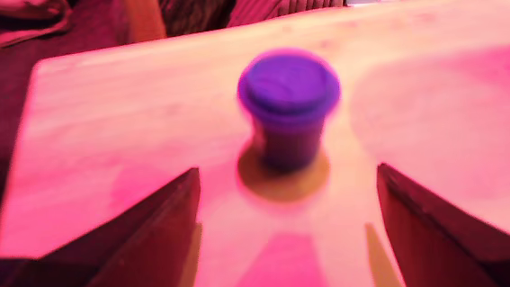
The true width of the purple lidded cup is 1.2 inches.
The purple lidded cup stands 1.8 inches high.
